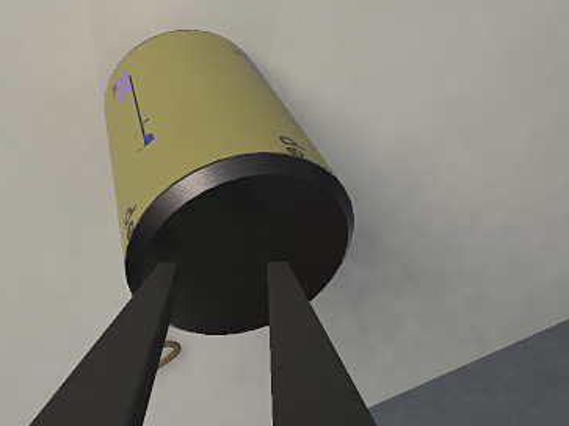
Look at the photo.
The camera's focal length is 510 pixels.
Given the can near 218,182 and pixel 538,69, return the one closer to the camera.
the can near 218,182
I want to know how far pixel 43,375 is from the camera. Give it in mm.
about 320 mm
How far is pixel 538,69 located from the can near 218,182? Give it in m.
about 0.244 m
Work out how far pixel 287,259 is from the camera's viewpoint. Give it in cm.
about 16.4 cm
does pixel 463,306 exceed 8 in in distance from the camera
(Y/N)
Y
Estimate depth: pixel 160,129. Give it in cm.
about 15.9 cm
